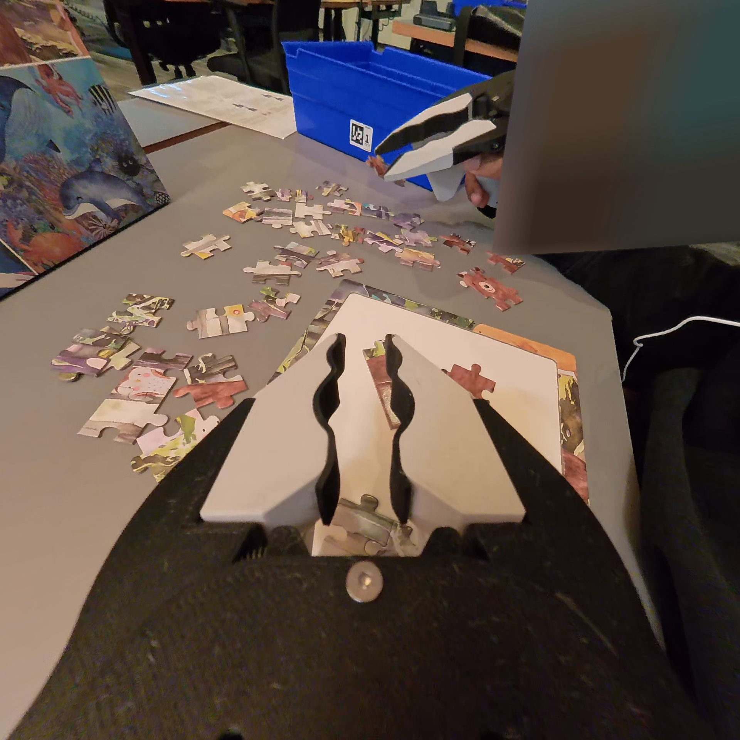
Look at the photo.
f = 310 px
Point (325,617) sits 5 centimetres from the camera.
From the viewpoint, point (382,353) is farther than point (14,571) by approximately 11 centimetres.
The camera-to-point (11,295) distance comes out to 23 centimetres.
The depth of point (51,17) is 23 centimetres.
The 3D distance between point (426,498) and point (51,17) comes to 41 centimetres.
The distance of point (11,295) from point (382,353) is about 28 centimetres.
